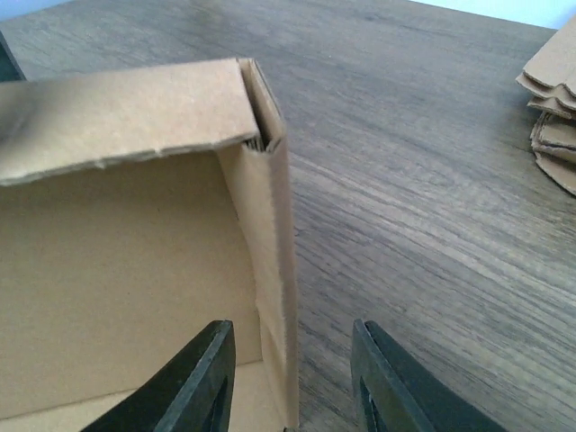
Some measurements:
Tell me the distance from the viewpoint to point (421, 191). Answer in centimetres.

22.8

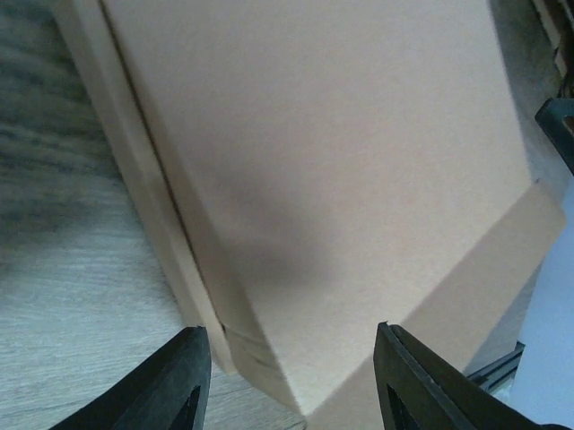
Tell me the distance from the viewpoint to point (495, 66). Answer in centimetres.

18.9

